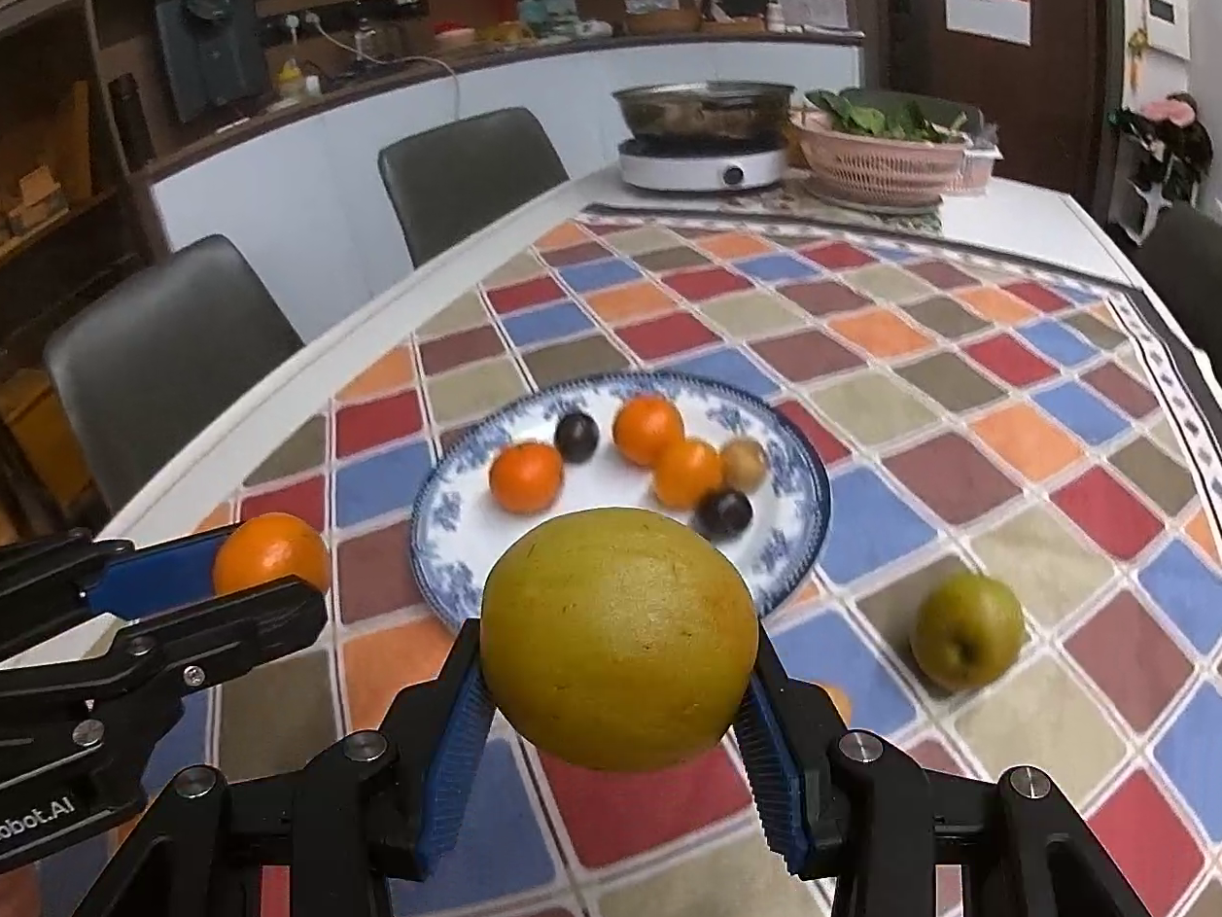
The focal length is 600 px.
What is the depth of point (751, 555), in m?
0.28
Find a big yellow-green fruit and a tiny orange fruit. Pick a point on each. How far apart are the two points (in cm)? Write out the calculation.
Big yellow-green fruit: at (620, 633), depth ~ 8.6 cm
Tiny orange fruit: at (529, 471), depth ~ 30.5 cm
Difference in the image plane ~ 4.9 cm
Depth difference = 30.5 - 8.6 = 21.9 cm
Straight-line distance = sqrt(difference in the image plane**2 + depth difference**2) = sqrt(4.9**2 + 21.9**2) = 22.4 cm
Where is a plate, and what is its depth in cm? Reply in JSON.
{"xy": [464, 532], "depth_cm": 30.8}
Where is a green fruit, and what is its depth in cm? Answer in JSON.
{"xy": [966, 642], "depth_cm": 19.3}
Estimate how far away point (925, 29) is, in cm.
150.8
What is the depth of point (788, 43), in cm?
144.8
